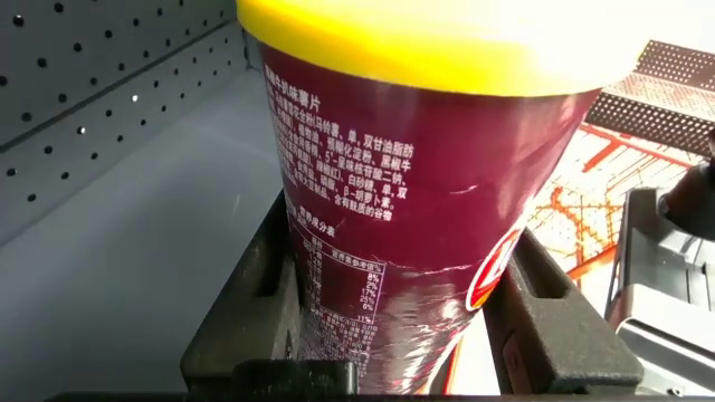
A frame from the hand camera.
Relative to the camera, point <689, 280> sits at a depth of 399 mm.
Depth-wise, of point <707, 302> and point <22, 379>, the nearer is point <22, 379>.
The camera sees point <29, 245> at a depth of 223 mm.
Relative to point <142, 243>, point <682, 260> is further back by 182 mm.
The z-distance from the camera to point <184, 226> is 248 mm.
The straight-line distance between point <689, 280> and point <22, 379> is 576 mm.
